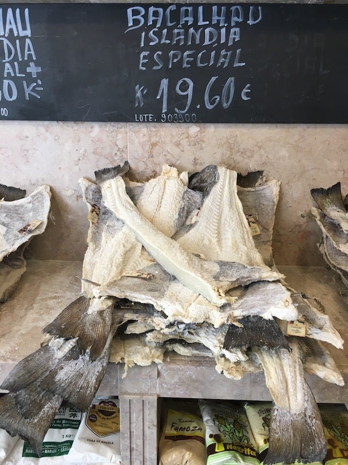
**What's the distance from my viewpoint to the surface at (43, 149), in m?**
1.65

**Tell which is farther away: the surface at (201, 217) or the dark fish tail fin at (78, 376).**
surface at (201, 217)

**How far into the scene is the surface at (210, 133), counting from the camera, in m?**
1.62

